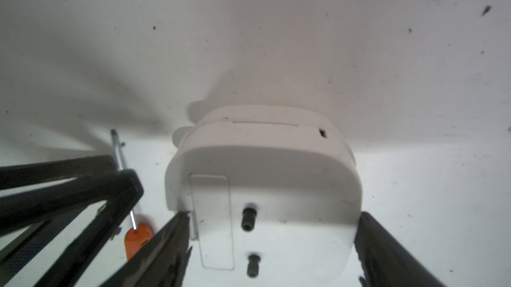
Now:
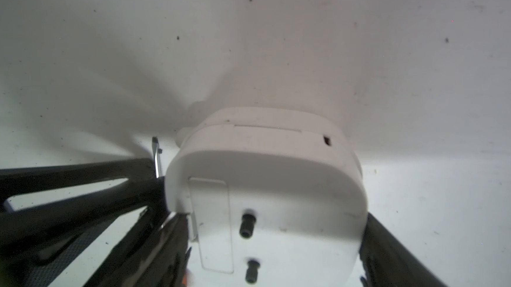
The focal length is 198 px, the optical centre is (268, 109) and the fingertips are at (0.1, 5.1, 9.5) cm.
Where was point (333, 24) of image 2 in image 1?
[309, 17]
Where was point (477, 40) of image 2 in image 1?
[437, 32]
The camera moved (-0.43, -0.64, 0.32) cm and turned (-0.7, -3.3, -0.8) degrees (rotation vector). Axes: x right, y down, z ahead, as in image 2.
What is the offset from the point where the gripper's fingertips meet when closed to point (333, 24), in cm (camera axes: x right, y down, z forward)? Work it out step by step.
Match in image 1: (309, 17)
Lens distortion: small, but non-square pixels can throw off triangulation
Depth by eye ≈ 8.7 cm
Right of the camera ≈ 2.9 cm
Down from the camera ≈ -3.5 cm
Offset = (right, down, depth) - fingertips = (2.9, -3.5, 8.7) - (0.1, 5.1, 9.5) = (2.8, -8.6, -0.8) cm
Is that point where the fingertips would close? no
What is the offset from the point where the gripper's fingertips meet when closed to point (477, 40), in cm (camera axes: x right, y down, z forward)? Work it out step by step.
Match in image 1: (437, 32)
Lens distortion: small
With the camera's turn undone = (437, 32) rotated by (0.7, 3.3, 0.8) degrees = (460, 28)
Parallax in x = 460 - 477 = -17 px
Pixels from centre = 460 - 268 = 192 px
Depth = (focal length * move right - pixels from centre * move ahead) / parallax = (198 * (-0.43) - 192 * 0.32) / (-17) = (-85.14 - 61.44) / (-17) = -146.58 / (-17) = 8.6 cm
Right of the camera ≈ 9.1 cm
Down from the camera ≈ -2.8 cm
Offset = (right, down, depth) - fingertips = (9.1, -2.8, 8.6) - (0.1, 5.1, 9.5) = (9.0, -7.9, -0.9) cm
Is that point where the fingertips would close? no
